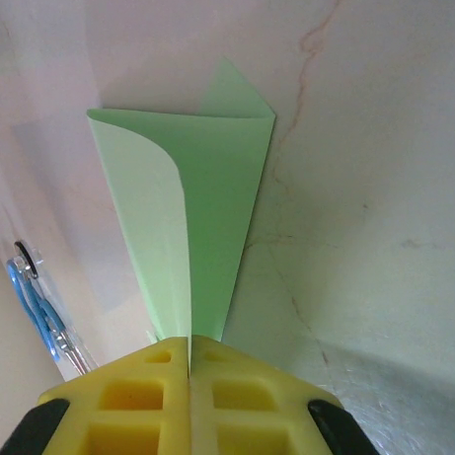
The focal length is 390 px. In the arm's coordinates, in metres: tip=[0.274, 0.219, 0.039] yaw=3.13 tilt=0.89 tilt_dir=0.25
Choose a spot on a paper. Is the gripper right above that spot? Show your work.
Paper: at (214, 197)
Where the gripper would land: (267, 298)
Offset right in the picture ≈ -0.016 m
Offset up in the picture ≈ 0.029 m
Picture right, in the arm's axes = (cos(yaw), sin(yaw)) = (cos(3.13), sin(3.13)) = (-1.000, 0.012)
Picture up, in the arm's axes = (-sin(yaw), cos(yaw)) = (-0.012, -1.000)
Move = offset right × picture right + offset up × picture up = -0.016 × (-1.000, 0.012) + 0.029 × (-0.012, -1.000) = (0.016, -0.029) m
New position = tip + move = (0.274, 0.219) + (0.016, -0.029) = (0.290, 0.190) m
Length of the move = √(0.016² + (-0.029)²) = 0.033 m
Lined up (within 0.02 m)? 0.033 ≥ 0.02, so no
